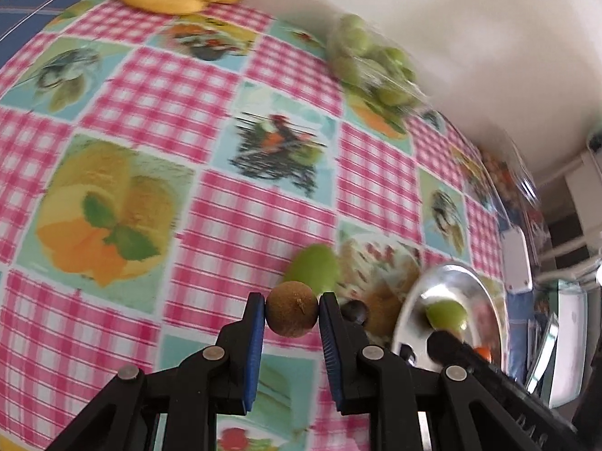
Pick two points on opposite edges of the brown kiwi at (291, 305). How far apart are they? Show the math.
Actual size ~ 2.5 cm
Endpoints: (291, 281), (291, 337)
Apparent size = 337 - 281 = 56 px
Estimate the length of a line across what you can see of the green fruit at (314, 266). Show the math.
Actual size ~ 3.7 cm
Endpoints: (293, 258), (339, 277)
Apparent size = sqrt((339 - 293)**2 + (277 - 258)**2) = 50 px
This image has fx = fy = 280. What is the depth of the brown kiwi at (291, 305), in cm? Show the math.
Distance from the camera = focal length * actual size / apparent size = 280 * 2.5 / 56 = 12.5 cm
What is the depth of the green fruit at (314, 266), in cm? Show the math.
Distance from the camera = focal length * actual size / apparent size = 280 * 3.7 / 50 = 20.7 cm
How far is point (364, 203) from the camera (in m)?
0.28
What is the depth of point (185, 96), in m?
0.23
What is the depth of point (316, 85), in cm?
31.4
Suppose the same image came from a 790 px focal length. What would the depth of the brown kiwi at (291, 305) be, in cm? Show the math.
Distance from the camera = focal length * actual size / apparent size = 790 * 2.5 / 56 = 35.3 cm
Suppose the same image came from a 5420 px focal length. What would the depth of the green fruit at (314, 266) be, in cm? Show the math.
Distance from the camera = focal length * actual size / apparent size = 5420 * 3.7 / 50 = 401.1 cm
